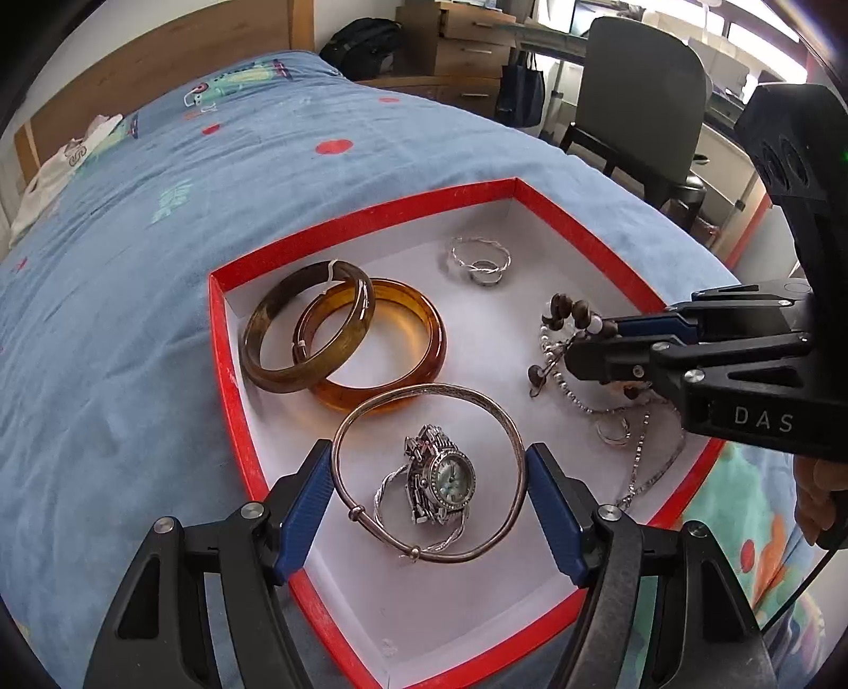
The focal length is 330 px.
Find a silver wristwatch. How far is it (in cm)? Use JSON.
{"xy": [440, 477], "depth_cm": 11.6}
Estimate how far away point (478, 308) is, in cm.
18.0
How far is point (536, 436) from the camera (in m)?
0.143
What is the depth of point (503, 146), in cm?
32.0
